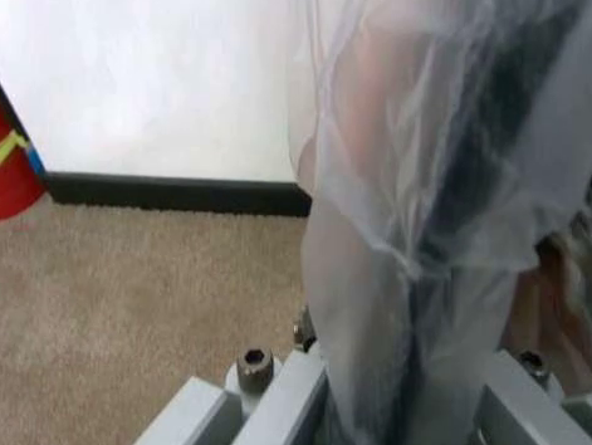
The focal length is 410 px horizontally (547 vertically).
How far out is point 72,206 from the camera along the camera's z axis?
0.696 meters

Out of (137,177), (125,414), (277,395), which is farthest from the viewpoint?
(137,177)

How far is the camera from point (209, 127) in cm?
58.2

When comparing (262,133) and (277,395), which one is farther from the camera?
(262,133)

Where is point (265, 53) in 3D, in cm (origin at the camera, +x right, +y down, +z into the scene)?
(-3.5, -15.4, 50.8)

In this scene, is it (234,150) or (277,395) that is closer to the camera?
(277,395)

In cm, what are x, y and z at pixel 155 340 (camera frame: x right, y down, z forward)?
(-17.9, 11.4, 53.7)

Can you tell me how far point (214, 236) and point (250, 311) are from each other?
0.401ft

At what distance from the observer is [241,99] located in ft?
1.802

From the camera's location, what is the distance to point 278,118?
0.552 m

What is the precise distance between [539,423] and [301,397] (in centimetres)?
4.3

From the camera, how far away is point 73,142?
641mm

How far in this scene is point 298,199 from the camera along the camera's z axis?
0.614m

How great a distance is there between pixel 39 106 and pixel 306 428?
0.670 m

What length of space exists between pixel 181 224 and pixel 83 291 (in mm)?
150

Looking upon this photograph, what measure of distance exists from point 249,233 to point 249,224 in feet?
0.043

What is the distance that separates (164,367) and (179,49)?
297mm

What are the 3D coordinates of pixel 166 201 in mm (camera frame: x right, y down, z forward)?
(-201, -23, 660)

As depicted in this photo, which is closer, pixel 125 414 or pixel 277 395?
pixel 277 395

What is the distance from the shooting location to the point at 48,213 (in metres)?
0.691

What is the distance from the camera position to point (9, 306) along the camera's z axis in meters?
0.589

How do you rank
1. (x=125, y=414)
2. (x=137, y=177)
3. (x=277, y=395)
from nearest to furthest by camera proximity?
(x=277, y=395)
(x=125, y=414)
(x=137, y=177)

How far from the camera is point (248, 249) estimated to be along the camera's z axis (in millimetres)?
609
